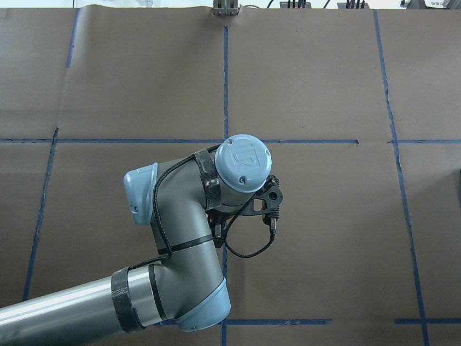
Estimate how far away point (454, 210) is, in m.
0.85
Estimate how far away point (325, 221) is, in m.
0.83
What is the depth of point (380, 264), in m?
0.80
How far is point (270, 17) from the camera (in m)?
1.03
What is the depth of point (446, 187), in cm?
86.0
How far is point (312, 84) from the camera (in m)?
0.96
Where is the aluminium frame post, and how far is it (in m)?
(225, 3), 0.992 m
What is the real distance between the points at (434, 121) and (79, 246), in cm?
86.8
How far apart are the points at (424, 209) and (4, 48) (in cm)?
109.7
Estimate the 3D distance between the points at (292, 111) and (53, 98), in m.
0.58
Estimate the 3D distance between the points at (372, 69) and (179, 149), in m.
0.53
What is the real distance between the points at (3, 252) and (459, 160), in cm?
102.8
